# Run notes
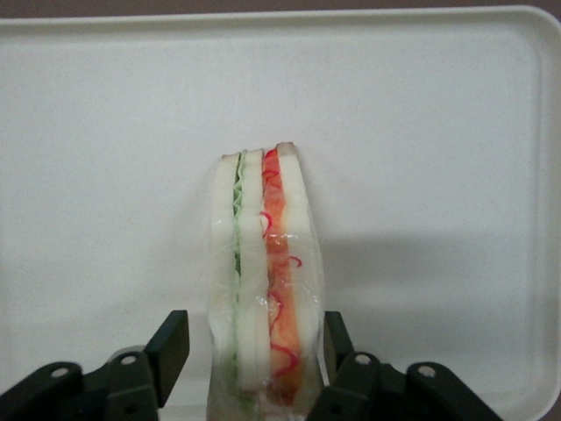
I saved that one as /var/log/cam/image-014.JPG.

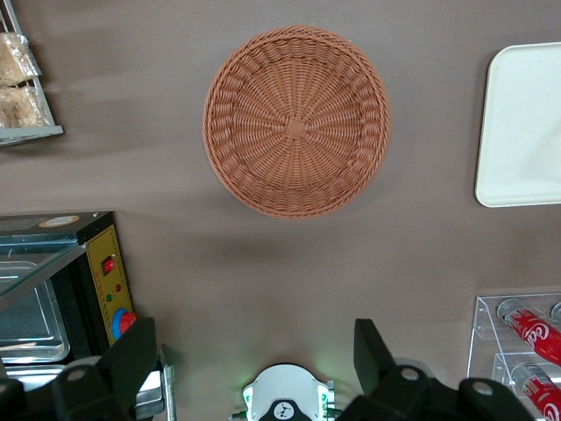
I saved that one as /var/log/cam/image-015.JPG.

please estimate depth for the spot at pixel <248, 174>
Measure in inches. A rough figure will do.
The camera is separated from the spot at pixel <248, 174> by 23 inches.

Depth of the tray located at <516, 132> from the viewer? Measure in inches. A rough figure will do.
The distance between the lens and the tray located at <516, 132> is 23 inches.

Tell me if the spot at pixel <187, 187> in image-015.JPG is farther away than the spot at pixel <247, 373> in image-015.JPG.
Nope

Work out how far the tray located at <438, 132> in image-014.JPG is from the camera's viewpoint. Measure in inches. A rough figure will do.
Measured from the camera, the tray located at <438, 132> in image-014.JPG is 8 inches away.

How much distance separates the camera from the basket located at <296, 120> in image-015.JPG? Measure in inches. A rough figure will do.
The basket located at <296, 120> in image-015.JPG sits 23 inches from the camera.

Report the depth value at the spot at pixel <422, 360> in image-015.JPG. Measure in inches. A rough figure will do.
The image puts the spot at pixel <422, 360> in image-015.JPG at a depth of 29 inches.

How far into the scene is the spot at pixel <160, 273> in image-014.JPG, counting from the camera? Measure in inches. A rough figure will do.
From the lens, the spot at pixel <160, 273> in image-014.JPG is about 9 inches away.

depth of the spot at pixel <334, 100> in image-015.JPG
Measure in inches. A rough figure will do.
The camera sees the spot at pixel <334, 100> in image-015.JPG at a depth of 22 inches.

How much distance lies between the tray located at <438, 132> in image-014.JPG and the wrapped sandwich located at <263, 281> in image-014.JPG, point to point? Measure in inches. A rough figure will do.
The tray located at <438, 132> in image-014.JPG and the wrapped sandwich located at <263, 281> in image-014.JPG sit about 6 inches from each other.

